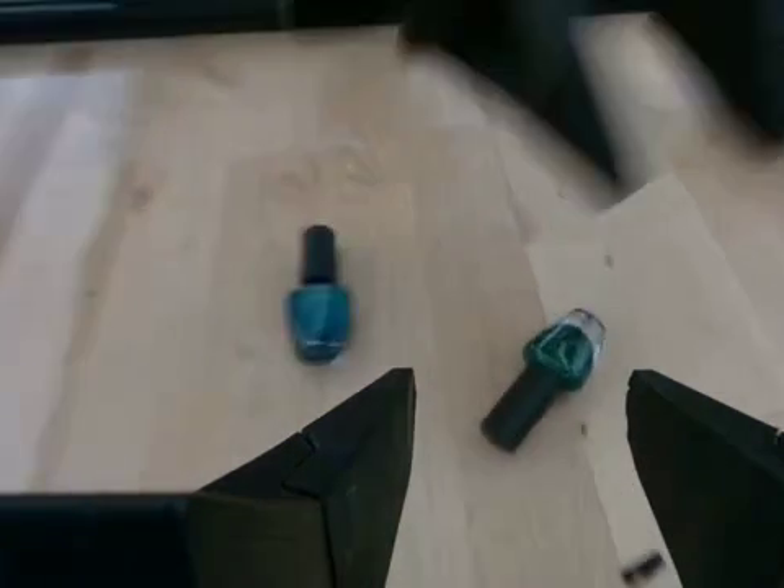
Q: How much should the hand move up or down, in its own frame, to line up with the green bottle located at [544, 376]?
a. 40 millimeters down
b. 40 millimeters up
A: a
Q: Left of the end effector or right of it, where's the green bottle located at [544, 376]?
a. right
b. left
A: a
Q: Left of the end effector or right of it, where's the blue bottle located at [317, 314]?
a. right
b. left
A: b
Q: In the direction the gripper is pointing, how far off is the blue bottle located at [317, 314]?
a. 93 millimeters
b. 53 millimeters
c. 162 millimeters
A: a
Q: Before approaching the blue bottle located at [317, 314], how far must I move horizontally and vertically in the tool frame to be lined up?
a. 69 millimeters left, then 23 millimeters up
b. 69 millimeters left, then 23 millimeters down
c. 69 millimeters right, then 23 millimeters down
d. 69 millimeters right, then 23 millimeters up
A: b
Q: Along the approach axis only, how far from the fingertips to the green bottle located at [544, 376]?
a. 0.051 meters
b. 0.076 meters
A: b
